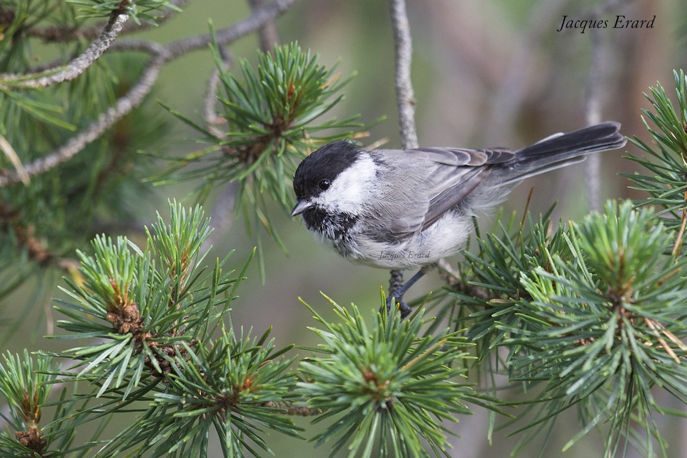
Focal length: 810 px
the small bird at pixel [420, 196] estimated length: 120 millimeters
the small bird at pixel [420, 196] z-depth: 292 millimeters
